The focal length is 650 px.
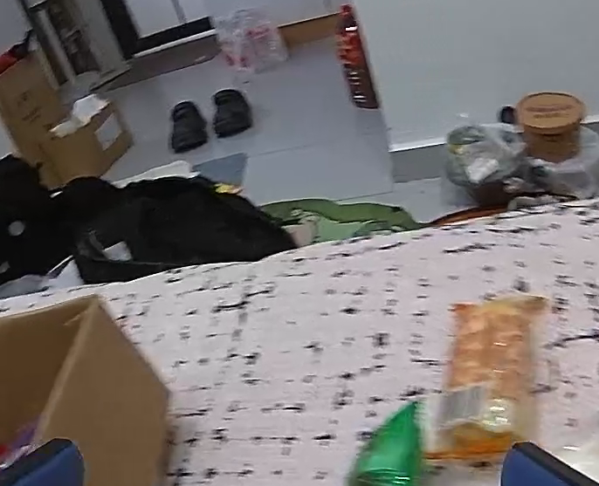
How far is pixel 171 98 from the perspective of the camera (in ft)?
7.98

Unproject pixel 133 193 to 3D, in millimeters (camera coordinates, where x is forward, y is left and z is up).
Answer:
(1197, 312, 96)

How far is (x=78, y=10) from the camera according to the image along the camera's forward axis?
2.99 meters

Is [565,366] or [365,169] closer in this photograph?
[565,366]

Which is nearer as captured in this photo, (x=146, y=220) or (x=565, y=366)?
(x=565, y=366)

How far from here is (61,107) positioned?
205.2 cm

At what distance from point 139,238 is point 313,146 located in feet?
2.35

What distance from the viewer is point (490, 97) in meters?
1.28

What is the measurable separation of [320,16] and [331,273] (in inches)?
87.01

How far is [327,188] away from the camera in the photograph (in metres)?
1.49

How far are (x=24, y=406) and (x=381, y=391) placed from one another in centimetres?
20.7

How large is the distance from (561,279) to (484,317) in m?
0.06

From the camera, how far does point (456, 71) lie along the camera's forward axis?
1274 millimetres

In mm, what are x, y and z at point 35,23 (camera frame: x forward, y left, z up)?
(2781, 1237, 1052)

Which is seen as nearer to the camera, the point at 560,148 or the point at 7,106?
the point at 560,148

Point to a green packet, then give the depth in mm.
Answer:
(387,482), 229 mm

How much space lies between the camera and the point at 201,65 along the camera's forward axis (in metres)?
2.69

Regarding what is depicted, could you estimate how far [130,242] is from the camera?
1085 mm
